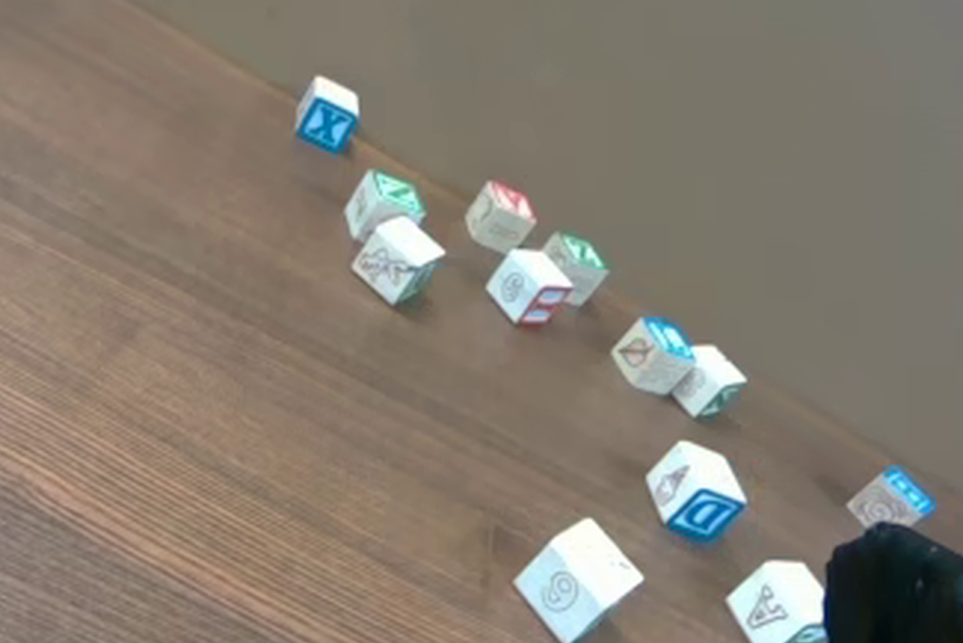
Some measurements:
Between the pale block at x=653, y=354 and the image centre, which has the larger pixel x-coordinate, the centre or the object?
the object
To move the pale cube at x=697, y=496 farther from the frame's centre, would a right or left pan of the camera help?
left
